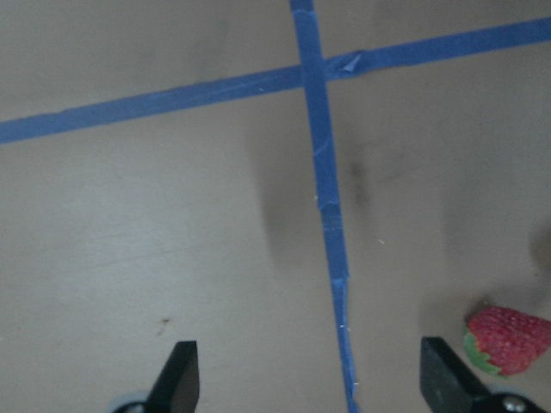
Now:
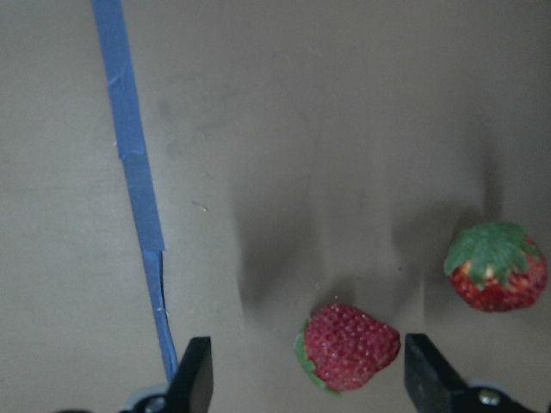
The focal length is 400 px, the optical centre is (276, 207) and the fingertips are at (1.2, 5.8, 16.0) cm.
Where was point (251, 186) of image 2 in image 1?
[420, 221]
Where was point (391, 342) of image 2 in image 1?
[550, 331]
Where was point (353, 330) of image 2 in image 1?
[518, 325]
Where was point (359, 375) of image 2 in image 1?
[529, 359]
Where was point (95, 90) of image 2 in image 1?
[303, 160]
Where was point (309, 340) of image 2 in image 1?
[482, 336]
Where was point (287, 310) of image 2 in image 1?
[446, 317]
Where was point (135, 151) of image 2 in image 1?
[331, 201]
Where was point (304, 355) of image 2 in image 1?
[476, 349]
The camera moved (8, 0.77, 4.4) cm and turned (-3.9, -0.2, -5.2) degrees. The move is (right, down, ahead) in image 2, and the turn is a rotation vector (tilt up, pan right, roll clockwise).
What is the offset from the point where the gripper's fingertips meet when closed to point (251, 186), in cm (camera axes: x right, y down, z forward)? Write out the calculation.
In image 1: (420, 221)
Lens distortion: small
Without the rotation = (420, 221) rotated by (3.9, 0.2, 5.2) degrees = (421, 207)
Parallax in x = 421 − 251 = 170 px
Pixels from centre = 421 − 276 = 145 px
Depth = (focal length × move right − pixels from centre × move ahead) ÷ parallax = (400 × 8 − 145 × 4.4) ÷ 170 = (3200 − 638) ÷ 170 = 2562 ÷ 170 = 15.1 cm
Right of the camera = (x − centre x) × depth ÷ focal length = (251 − 276) × 15.1 ÷ 400 = -0.9 cm
Down from the camera = (y − centre y) × depth ÷ focal length = (186 − 207) × 15.1 ÷ 400 = -0.8 cm
From the fingertips = (right, down, depth) − fingertips = (-0.9, -0.8, 15.1) − (1.2, 5.8, 16.0) = (-2.1, -6.6, -0.9) cm
Between the fingers? no
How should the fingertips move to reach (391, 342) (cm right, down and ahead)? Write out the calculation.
In image 1: (550, 331)
Lens distortion: small
Without the rotation = (550, 331) rotated by (3.9, 0.2, 5.2) degrees = (535, 326)
Parallax in x = 535 − 391 = 144 px
Pixels from centre = 535 − 276 = 259 px
Depth = (focal length × move right − pixels from centre × move ahead) ÷ parallax = (400 × 8 − 259 × 4.4) ÷ 144 = (3200 − 1139.6) ÷ 144 = 2060.4 ÷ 144 = 14.3 cm
Right of the camera = (x − centre x) × depth ÷ focal length = (391 − 276) × 14.3 ÷ 400 = 4.1 cm
Down from the camera = (y − centre y) × depth ÷ focal length = (342 − 207) × 14.3 ÷ 400 = 4.8 cm
From the fingertips = (right, down, depth) − fingertips = (4.1, 4.8, 14.3) − (1.2, 5.8, 16.0) = (2.9, -1.0, -1.7) cm
Between the fingers? maybe
